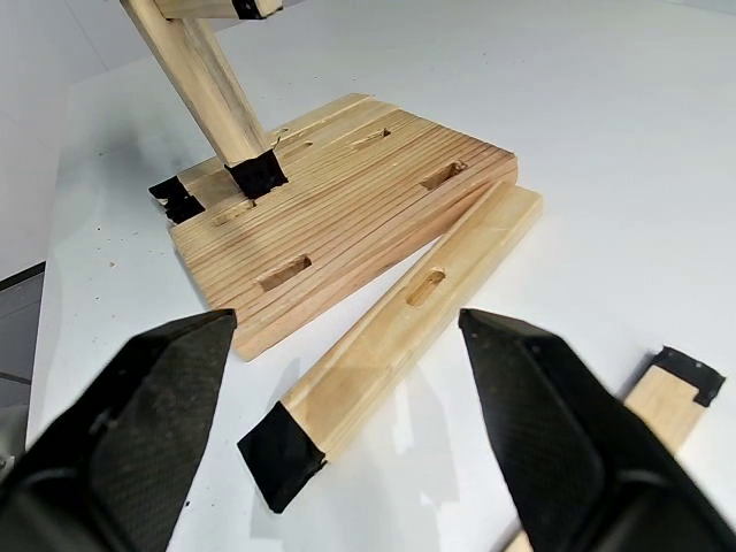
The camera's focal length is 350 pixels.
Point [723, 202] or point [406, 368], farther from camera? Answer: point [723, 202]
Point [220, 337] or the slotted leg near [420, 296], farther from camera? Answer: slotted leg near [420, 296]
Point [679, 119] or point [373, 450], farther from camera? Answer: point [679, 119]
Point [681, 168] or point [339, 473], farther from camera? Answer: point [681, 168]
